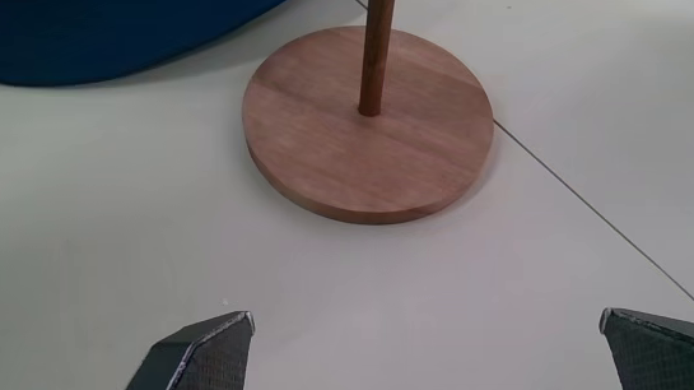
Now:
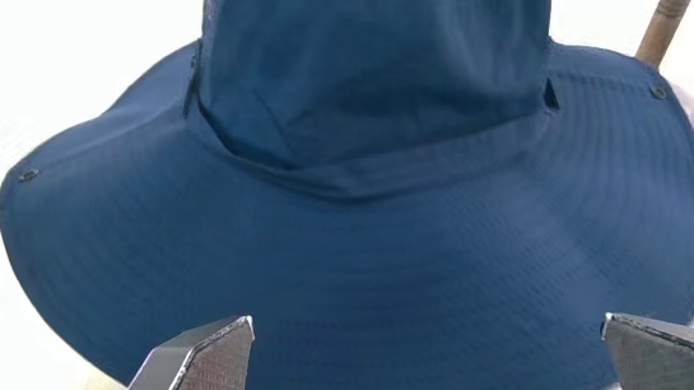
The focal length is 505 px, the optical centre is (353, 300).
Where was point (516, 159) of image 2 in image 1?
out of view
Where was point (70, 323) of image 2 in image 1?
out of view
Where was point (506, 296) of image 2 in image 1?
moved
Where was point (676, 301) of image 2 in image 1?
out of view
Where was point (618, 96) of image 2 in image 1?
out of view
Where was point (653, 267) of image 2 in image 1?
out of view
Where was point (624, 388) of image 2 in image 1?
on the gripper
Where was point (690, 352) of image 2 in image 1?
on the gripper
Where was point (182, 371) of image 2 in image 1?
on the gripper
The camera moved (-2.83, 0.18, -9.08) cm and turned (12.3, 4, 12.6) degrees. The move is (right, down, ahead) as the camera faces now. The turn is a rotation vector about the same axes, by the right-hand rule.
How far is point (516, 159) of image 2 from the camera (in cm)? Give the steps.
In image 1: out of view, so can't triangulate
Depth by eye: about 17.1 cm
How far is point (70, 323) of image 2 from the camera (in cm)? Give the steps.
In image 1: out of view, so can't triangulate
Depth by eye: about 14.0 cm
